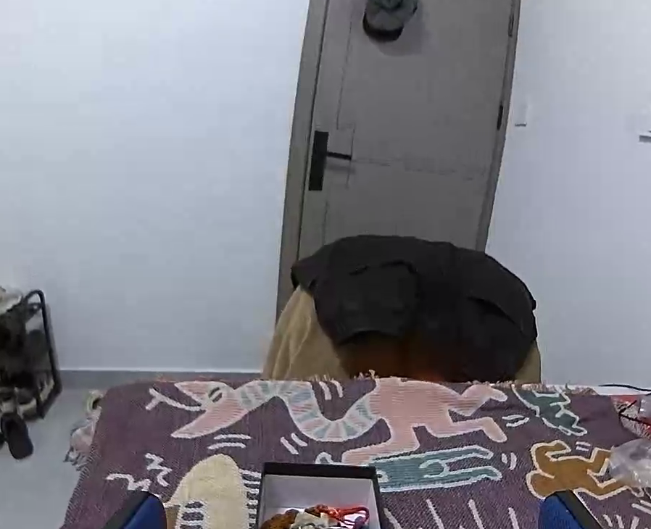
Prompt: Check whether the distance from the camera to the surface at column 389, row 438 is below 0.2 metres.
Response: no

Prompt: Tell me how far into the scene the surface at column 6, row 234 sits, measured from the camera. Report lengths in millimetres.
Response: The depth is 1544 millimetres.

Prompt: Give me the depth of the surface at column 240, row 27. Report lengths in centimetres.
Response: Maybe 153 centimetres.

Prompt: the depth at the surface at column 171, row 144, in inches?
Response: The camera is 63 inches from the surface at column 171, row 144.

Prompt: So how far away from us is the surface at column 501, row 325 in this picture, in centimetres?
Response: 80 centimetres or so.

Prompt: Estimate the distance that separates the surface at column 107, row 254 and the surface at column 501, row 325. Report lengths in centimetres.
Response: Straight line: 151 centimetres.

